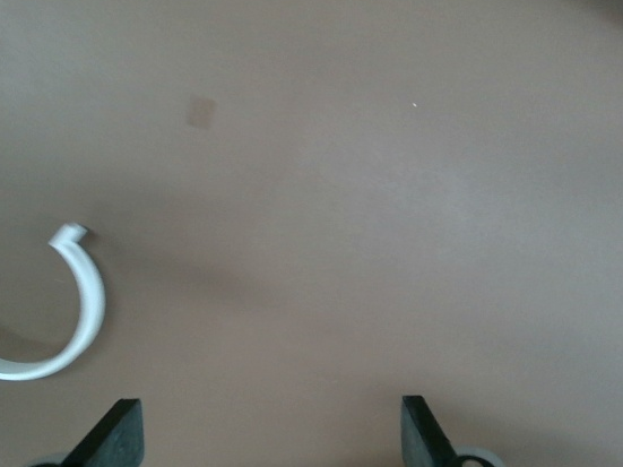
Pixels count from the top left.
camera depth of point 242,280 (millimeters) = 459
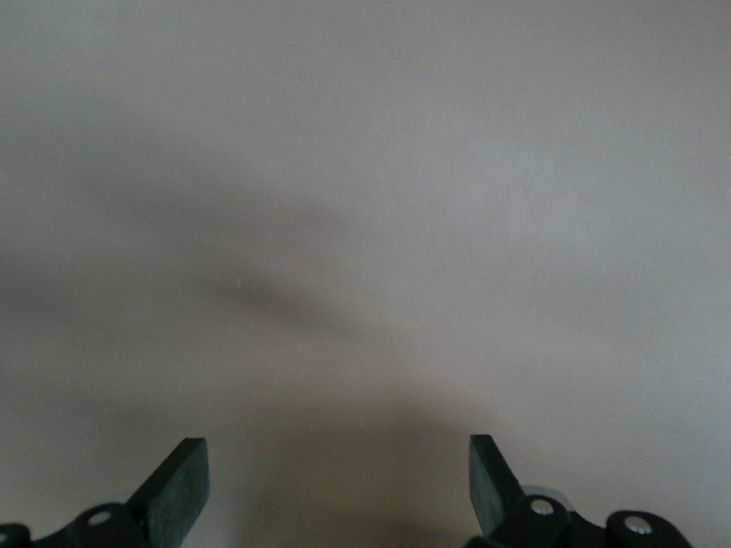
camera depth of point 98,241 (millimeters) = 307
